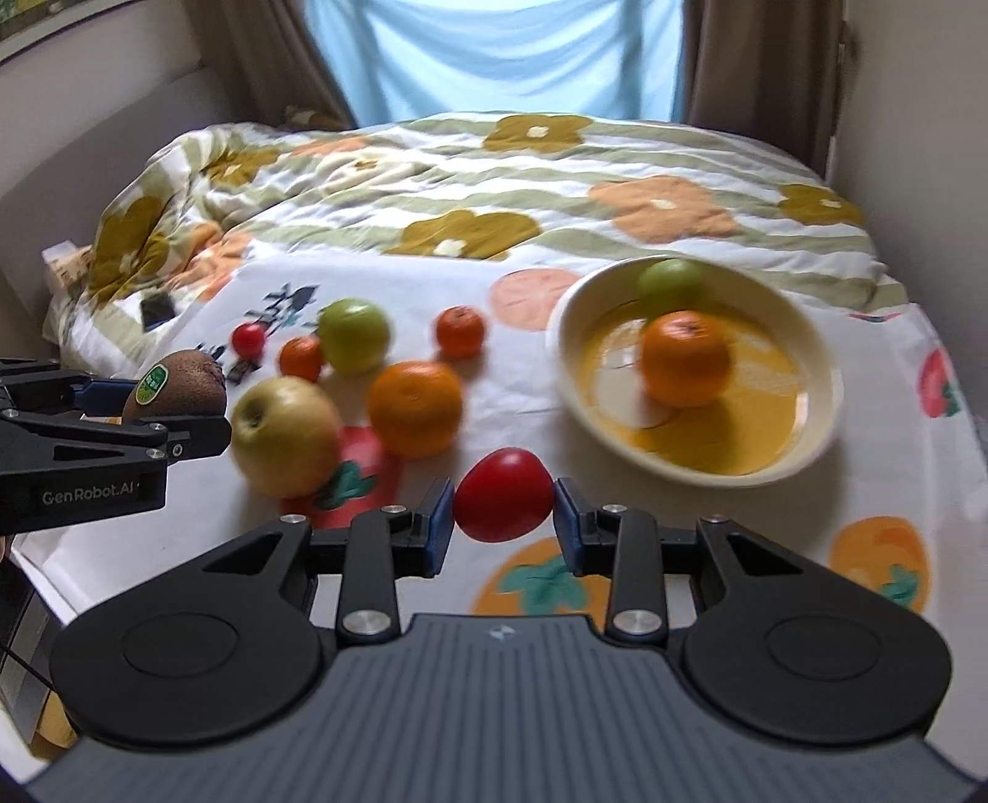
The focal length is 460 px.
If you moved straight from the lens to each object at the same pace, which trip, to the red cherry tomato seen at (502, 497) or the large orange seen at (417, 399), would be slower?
The large orange
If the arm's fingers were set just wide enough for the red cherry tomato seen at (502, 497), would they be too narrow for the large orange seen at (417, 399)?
Yes
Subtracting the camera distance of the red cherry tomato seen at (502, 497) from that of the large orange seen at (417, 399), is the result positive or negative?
Positive
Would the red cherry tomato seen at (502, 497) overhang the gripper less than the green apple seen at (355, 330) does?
Yes
